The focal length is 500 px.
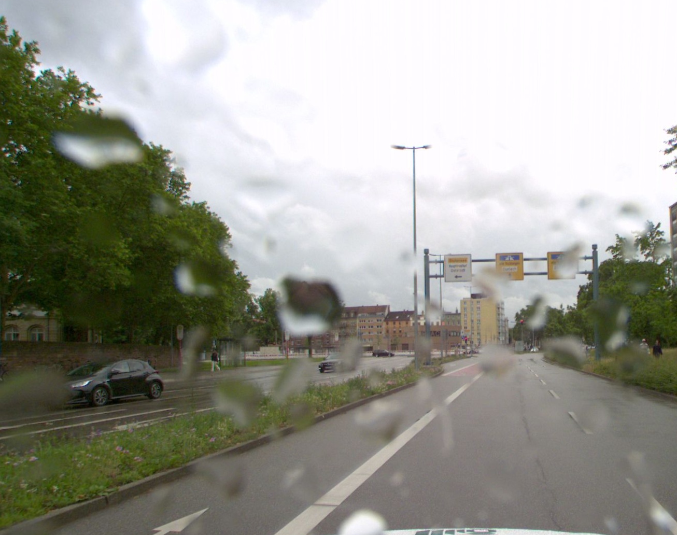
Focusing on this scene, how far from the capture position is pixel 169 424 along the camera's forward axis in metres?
9.27

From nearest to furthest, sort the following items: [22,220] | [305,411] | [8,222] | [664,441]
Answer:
1. [664,441]
2. [305,411]
3. [8,222]
4. [22,220]

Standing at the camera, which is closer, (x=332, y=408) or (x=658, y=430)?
(x=658, y=430)

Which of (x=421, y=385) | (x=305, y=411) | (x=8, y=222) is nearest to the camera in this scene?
(x=305, y=411)

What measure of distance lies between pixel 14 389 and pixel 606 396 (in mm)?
25267

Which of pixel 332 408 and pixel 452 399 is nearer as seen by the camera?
pixel 332 408

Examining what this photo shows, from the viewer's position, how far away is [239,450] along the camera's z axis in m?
7.06

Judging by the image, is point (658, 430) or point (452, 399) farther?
point (452, 399)

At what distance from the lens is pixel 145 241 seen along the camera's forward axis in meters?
34.9

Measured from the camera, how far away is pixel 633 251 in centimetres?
5419

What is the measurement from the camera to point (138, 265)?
1428 inches

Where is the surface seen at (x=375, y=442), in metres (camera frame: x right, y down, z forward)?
(0.59, 2.63, 7.48)

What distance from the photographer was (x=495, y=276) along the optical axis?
32831mm

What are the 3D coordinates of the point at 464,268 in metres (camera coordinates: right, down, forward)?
(8.14, 0.04, 31.30)

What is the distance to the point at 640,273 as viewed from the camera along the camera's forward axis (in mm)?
53919

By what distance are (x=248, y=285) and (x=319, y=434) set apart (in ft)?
196

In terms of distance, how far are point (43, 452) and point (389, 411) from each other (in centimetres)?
663

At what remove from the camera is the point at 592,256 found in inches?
1155

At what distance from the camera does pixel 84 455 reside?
6721 mm

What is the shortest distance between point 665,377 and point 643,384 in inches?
99.1

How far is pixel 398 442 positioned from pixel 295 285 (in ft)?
216

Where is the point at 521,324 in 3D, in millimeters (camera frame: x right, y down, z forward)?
(28757, 8553, 74462)

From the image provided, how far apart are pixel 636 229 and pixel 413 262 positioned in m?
40.7
